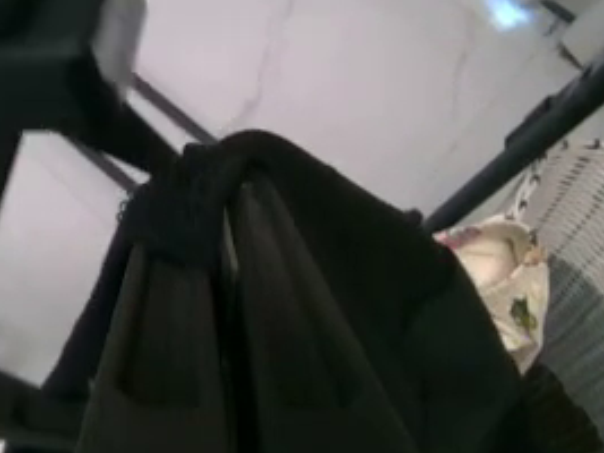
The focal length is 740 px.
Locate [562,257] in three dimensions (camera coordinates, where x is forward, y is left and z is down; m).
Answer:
(0.855, -0.268, 0.031)

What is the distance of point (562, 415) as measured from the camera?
3.126ft

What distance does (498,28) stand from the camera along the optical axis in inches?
56.23

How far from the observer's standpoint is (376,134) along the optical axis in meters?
1.239

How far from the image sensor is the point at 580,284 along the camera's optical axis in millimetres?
859

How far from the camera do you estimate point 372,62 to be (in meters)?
1.300

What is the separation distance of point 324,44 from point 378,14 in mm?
135

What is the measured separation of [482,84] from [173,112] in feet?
1.845

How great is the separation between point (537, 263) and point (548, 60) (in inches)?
37.76

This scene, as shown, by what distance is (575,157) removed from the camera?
2.497ft

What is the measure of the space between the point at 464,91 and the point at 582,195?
58.1 centimetres

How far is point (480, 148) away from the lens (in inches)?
51.13

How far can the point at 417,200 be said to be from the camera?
1208 mm

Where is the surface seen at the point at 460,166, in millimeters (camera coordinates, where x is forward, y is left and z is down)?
(1268, -248, -99)

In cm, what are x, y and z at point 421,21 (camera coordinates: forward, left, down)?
(137.8, -20.7, -36.9)

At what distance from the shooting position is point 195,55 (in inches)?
46.67
